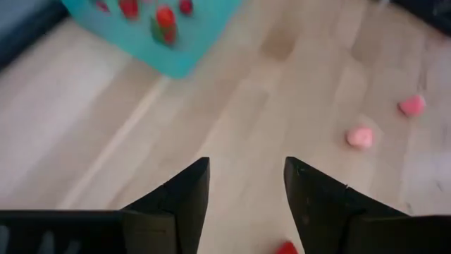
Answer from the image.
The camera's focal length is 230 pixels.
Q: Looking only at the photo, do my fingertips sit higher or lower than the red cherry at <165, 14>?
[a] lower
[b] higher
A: [a]
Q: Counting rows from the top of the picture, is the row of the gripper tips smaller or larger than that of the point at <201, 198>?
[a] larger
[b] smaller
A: [b]
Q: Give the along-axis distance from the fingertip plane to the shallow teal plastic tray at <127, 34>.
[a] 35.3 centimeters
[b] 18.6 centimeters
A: [b]
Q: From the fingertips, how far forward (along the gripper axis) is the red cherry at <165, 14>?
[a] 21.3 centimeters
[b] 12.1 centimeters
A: [a]
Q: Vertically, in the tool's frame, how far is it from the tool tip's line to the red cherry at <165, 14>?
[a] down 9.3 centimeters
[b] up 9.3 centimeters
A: [b]
